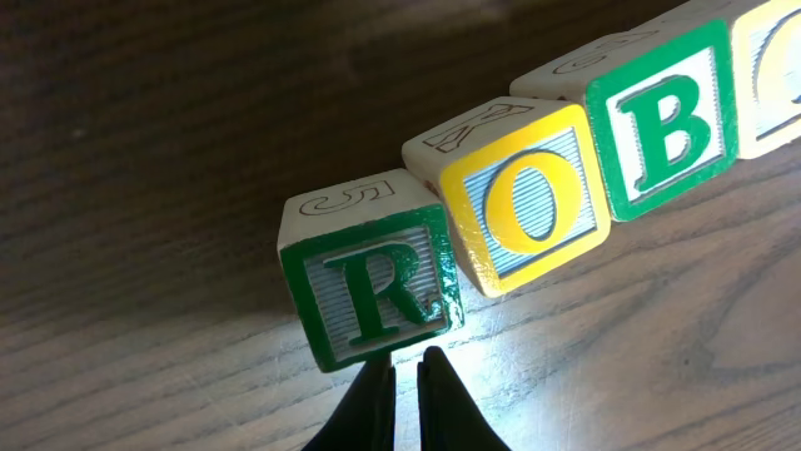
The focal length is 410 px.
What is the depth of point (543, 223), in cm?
7.7
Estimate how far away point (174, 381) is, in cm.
10.4
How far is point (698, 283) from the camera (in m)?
0.134
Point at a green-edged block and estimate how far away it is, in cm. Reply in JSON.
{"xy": [660, 102], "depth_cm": 7.4}
